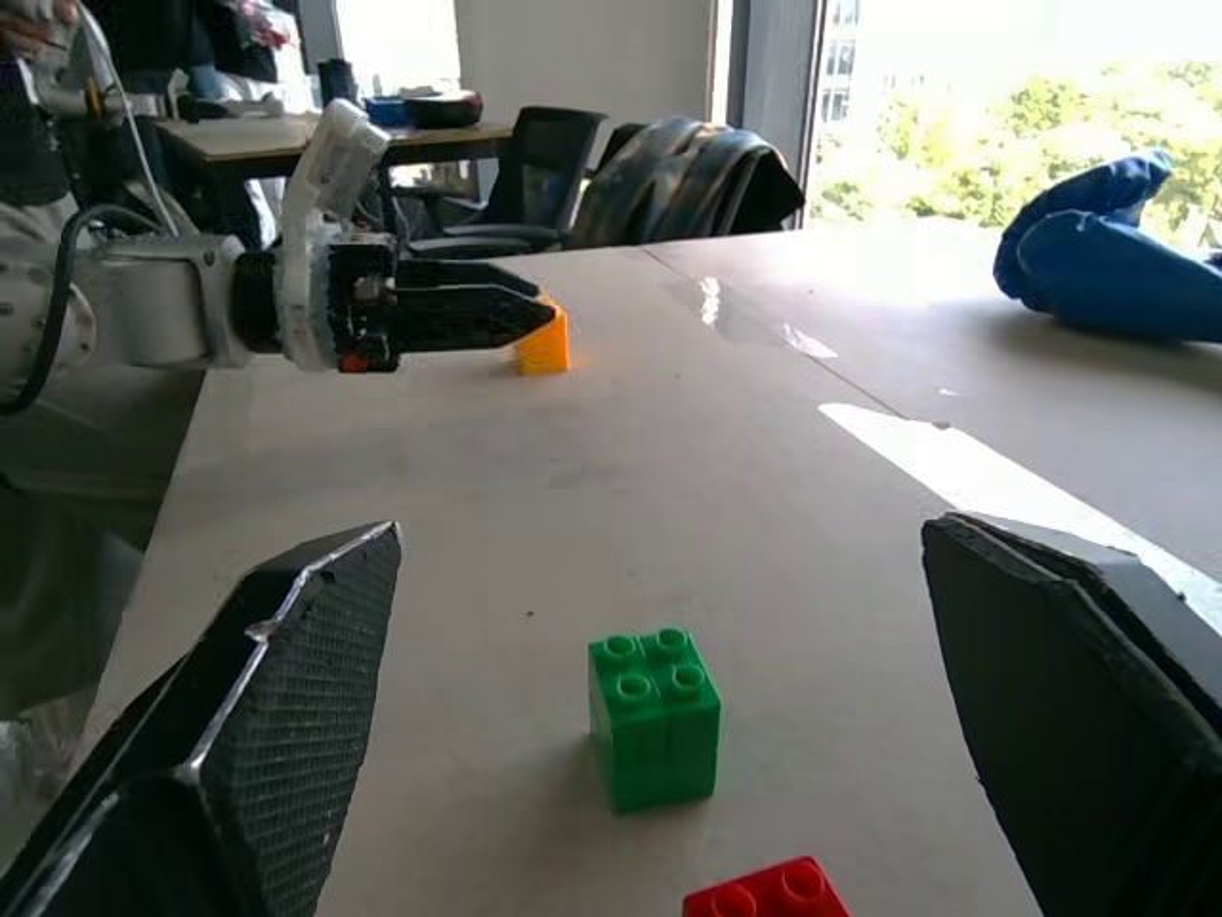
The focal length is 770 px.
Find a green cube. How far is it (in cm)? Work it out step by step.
Pixel: (655, 705)
Endpoints: (644, 636), (667, 801)
Apparent size = sqrt((667 - 644)**2 + (801 - 636)**2) = 167 px
True size ~ 4.6 cm
Depth = focal length * true size / apparent size = 770 * 4.6 / 167 = 21.2 cm
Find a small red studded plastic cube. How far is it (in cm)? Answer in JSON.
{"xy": [787, 889], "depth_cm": 15.5}
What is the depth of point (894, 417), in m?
0.445
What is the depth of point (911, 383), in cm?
49.0
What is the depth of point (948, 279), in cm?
70.9
